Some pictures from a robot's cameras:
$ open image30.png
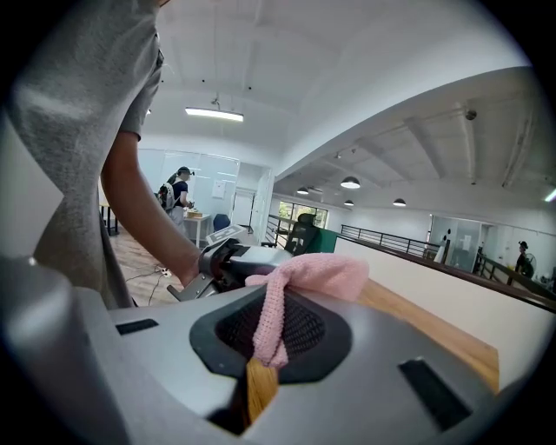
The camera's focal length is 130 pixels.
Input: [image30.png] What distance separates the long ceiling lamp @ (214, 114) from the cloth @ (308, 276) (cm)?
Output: 316 cm
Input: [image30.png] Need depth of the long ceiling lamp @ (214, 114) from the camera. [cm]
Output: 203 cm
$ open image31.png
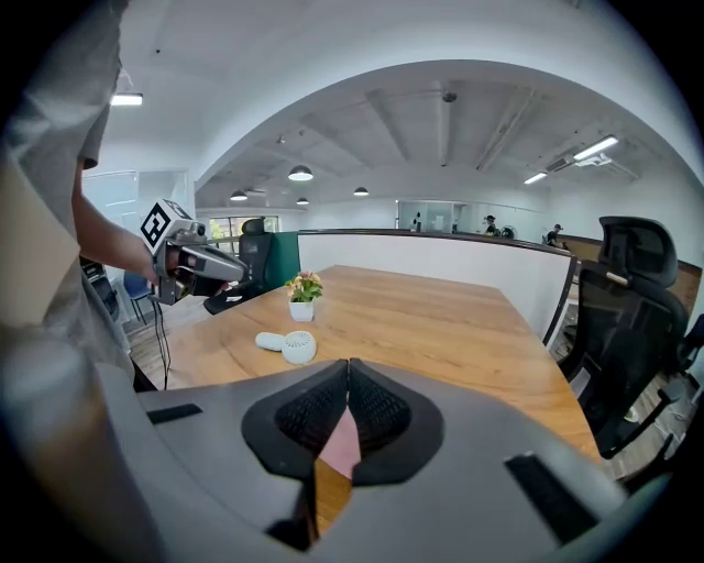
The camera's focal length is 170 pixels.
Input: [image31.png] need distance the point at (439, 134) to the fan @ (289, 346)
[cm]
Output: 507 cm
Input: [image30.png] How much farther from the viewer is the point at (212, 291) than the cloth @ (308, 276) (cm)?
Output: 4 cm
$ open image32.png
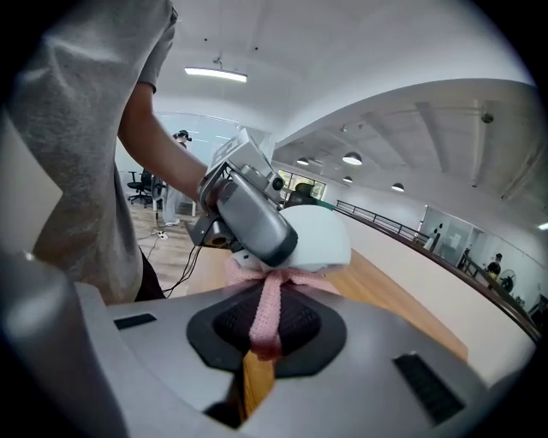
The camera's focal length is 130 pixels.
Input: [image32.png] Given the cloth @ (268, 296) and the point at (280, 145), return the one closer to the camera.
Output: The cloth @ (268, 296)
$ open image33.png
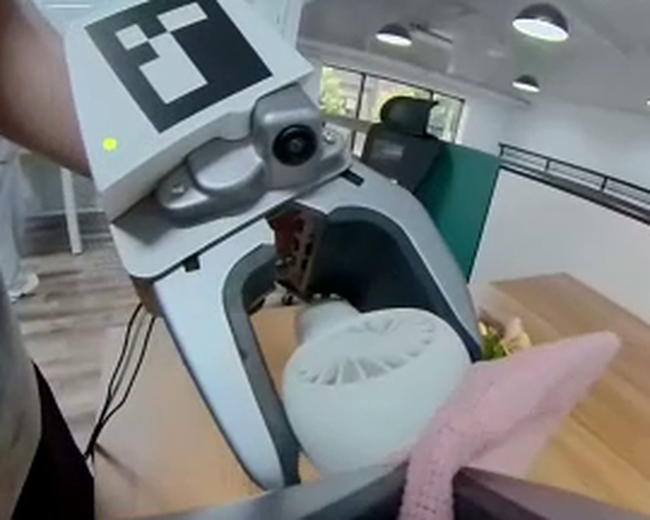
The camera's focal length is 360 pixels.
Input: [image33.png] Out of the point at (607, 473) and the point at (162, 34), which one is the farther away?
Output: The point at (607, 473)
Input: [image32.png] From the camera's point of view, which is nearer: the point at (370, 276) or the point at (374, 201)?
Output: The point at (370, 276)
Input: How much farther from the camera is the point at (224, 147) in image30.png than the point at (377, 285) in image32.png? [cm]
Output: 266 cm
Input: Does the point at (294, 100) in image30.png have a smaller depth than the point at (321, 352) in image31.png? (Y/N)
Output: N
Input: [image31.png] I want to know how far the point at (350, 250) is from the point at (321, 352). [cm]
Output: 82 cm
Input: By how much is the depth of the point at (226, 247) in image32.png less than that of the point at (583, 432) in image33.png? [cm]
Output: 17 cm
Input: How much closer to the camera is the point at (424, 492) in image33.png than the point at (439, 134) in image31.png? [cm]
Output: 291 cm
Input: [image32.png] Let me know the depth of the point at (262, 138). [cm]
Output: 349 cm
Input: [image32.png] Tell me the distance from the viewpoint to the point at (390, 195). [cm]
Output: 435 cm
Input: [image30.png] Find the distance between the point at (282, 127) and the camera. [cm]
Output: 324 cm
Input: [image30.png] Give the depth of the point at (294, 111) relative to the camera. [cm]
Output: 255 cm
